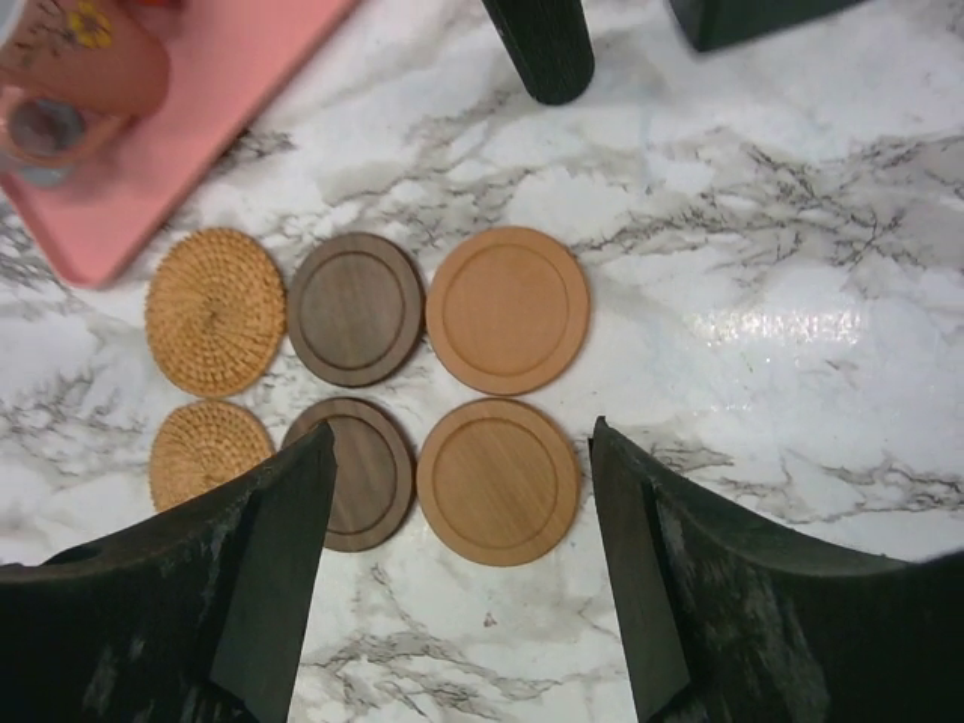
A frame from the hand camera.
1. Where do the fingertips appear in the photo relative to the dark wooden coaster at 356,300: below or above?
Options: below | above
below
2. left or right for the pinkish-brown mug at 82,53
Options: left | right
left
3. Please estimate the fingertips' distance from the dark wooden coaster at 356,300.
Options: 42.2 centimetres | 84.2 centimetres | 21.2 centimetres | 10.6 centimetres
21.2 centimetres
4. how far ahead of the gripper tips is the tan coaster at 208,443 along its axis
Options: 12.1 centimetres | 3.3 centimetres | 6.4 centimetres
12.1 centimetres
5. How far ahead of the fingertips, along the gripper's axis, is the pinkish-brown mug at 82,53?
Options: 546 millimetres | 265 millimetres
265 millimetres
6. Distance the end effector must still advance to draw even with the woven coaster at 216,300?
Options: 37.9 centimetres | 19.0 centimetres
19.0 centimetres
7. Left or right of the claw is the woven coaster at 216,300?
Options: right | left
left
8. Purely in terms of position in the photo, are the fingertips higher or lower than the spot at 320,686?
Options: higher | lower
higher
